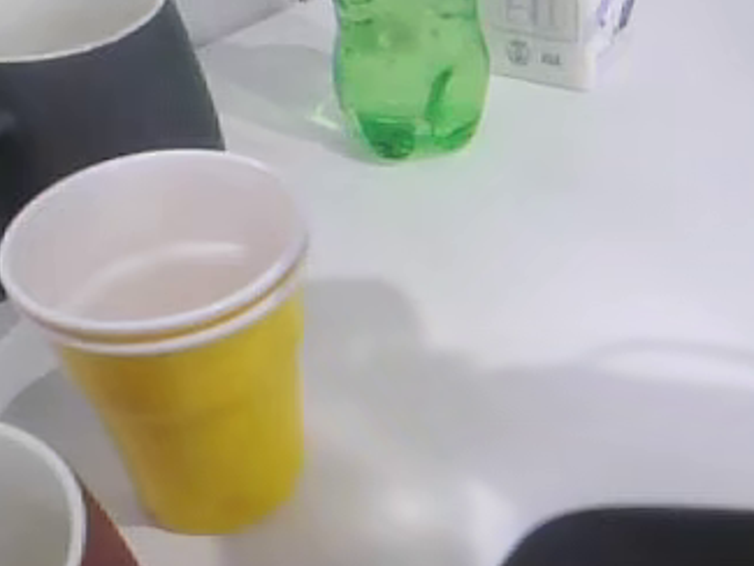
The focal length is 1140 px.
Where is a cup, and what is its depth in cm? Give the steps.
Pixel: (156, 263)
Edge pixels: (98, 166), (298, 476)
Size in pixels = sqrt((298 - 98)^2 + (476 - 166)^2) = 369 px
Actual size ≈ 9.9 cm
Distance from the camera = focal length * actual size / size in pixels = 1140 * 9.9 / 369 = 30.6 cm
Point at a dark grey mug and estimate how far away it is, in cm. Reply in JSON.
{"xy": [63, 86], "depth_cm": 36.1}
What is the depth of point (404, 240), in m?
0.41
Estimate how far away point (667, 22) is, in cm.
52.9
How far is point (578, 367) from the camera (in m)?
0.36
